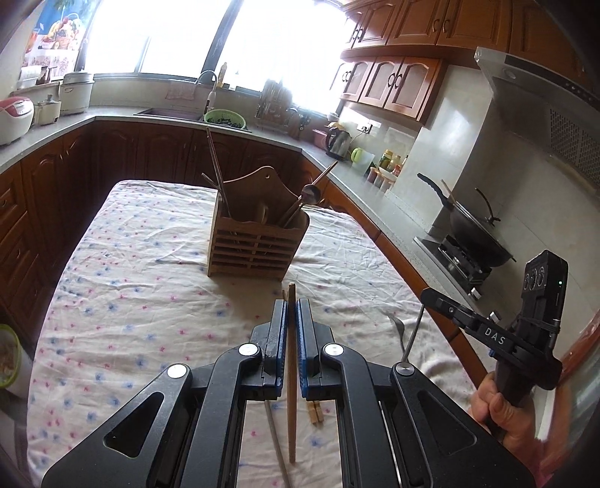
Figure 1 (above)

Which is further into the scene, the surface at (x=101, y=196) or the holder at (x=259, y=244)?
surface at (x=101, y=196)
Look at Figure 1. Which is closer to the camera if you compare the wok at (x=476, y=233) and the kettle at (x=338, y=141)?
wok
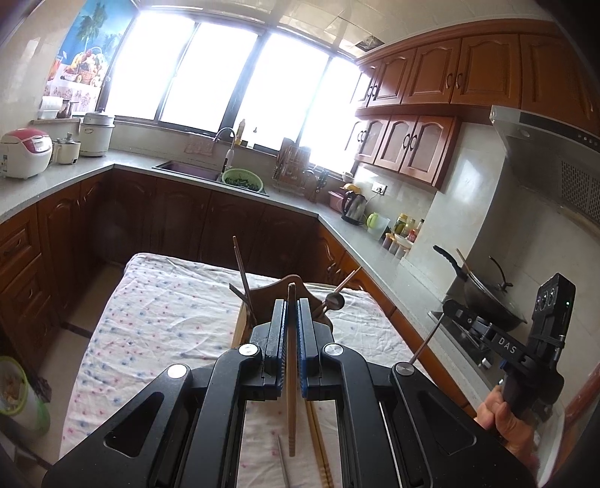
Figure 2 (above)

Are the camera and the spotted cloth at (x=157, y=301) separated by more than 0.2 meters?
Yes.
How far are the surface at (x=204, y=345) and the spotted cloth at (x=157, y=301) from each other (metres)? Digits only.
0.152
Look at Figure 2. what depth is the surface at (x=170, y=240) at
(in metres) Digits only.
1.408
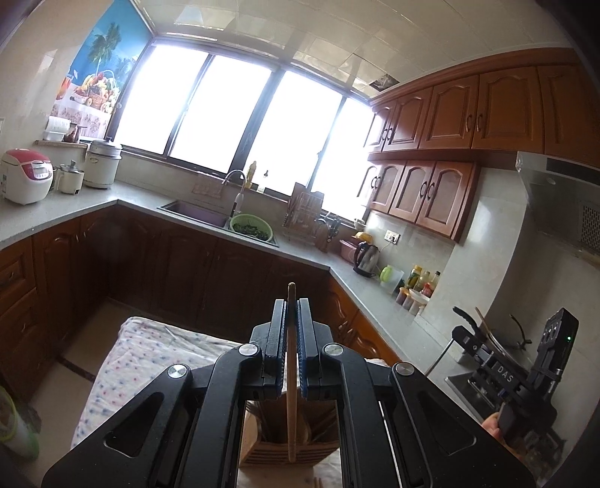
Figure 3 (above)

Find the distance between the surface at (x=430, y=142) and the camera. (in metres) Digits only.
1.038
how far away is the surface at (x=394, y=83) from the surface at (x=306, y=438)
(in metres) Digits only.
2.047
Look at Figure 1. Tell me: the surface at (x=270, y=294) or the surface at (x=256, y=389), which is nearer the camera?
surface at (x=256, y=389)
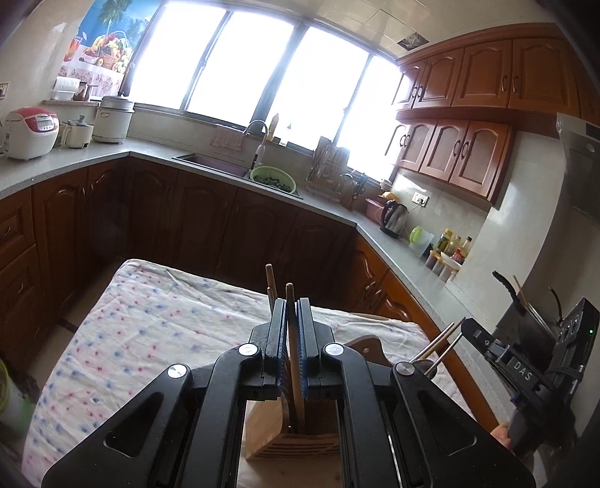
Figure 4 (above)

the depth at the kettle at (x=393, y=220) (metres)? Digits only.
1.408
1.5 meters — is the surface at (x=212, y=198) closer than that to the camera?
Yes.
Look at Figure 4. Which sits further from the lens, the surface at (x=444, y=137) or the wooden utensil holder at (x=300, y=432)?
surface at (x=444, y=137)
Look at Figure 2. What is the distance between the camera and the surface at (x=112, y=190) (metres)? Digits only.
1.145
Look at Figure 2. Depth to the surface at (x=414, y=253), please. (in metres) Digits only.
1.102
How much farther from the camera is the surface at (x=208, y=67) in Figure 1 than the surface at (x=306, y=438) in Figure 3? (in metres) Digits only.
1.228
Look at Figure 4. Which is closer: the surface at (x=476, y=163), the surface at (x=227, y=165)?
surface at (x=476, y=163)
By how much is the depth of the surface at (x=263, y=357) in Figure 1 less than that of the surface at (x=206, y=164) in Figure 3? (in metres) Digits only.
1.782
